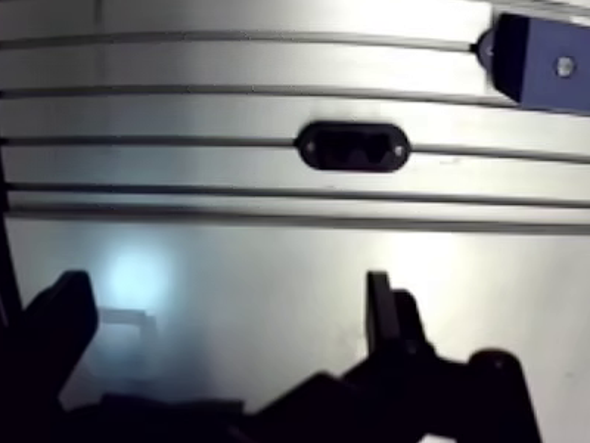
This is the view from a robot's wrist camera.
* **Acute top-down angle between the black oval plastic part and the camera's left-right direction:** 3 degrees
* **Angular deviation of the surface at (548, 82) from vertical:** 88 degrees
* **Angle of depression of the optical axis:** 68 degrees
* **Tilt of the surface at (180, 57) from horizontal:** 0 degrees
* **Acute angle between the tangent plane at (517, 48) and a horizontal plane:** 81 degrees
